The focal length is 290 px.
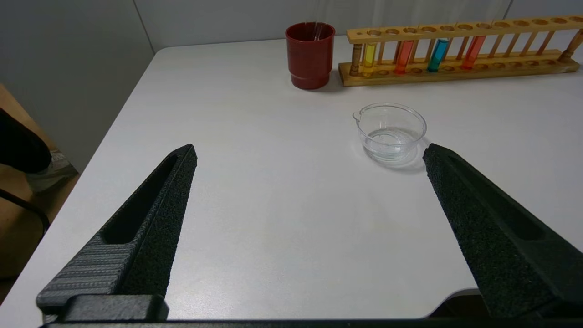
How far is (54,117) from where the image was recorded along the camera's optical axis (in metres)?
0.844

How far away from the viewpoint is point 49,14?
24.94 inches

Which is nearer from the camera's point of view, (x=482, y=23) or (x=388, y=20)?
(x=482, y=23)

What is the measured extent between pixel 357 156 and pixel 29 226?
62.19 inches

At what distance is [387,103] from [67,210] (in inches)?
18.39

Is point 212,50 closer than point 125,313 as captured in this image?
No

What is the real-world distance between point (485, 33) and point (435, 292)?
1.350ft

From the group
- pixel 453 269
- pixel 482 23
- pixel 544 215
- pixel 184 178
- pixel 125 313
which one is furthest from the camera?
pixel 482 23

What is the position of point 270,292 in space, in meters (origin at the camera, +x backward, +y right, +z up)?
(-0.274, -0.017, -0.122)

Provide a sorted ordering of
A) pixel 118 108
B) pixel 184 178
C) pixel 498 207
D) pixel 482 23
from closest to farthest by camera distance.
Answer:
pixel 498 207, pixel 184 178, pixel 482 23, pixel 118 108

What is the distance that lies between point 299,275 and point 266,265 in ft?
0.112

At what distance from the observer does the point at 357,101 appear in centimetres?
48.5

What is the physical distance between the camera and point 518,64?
51.7cm

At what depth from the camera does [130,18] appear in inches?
25.29

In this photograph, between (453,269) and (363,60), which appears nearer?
(453,269)

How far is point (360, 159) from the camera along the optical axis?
390mm

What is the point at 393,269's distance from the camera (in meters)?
0.283

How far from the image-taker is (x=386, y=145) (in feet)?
1.269

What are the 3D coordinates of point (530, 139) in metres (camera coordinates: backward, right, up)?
(-0.400, 0.333, 0.031)

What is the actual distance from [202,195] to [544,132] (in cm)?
47.4

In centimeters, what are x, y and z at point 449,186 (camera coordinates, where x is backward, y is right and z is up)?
(-10.5, 5.8, -0.9)

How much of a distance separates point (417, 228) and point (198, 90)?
1.401 ft

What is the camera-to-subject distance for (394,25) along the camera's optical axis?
662mm
